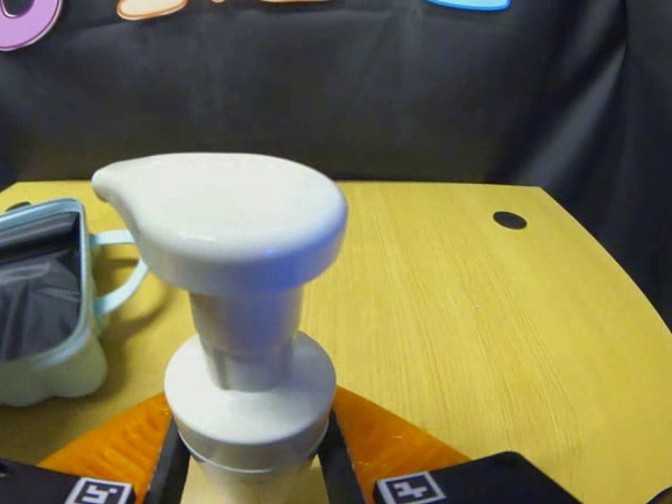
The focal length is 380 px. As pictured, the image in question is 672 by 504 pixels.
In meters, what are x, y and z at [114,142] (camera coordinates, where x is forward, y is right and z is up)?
(0.572, -0.404, 0.231)

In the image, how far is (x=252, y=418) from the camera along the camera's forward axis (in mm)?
84

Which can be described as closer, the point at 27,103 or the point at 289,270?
the point at 289,270

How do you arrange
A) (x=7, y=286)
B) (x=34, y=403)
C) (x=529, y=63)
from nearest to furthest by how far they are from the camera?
(x=34, y=403), (x=7, y=286), (x=529, y=63)

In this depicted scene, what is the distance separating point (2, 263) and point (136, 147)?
351 mm

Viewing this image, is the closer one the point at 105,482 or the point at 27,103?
the point at 105,482

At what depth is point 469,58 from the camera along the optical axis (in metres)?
0.525

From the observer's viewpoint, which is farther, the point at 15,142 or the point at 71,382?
the point at 15,142

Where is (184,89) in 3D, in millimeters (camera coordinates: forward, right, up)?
(527, -242, 311)

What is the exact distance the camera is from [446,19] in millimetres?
482

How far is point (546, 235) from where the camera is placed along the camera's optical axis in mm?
519

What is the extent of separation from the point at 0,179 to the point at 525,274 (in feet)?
3.425

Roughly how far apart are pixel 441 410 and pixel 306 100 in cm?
53.1

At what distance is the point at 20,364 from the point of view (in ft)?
0.646

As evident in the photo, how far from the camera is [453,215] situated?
1.846 ft

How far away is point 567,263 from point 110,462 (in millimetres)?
550

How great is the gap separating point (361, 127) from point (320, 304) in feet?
1.217

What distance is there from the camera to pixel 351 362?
319 millimetres

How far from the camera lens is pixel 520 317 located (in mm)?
370

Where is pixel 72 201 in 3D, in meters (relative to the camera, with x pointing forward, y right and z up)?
(0.400, -0.347, 0.073)

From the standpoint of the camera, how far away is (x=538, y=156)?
64.2cm

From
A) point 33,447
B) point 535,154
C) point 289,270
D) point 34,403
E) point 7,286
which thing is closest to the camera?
point 289,270

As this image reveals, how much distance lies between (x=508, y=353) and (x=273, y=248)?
13.79 inches
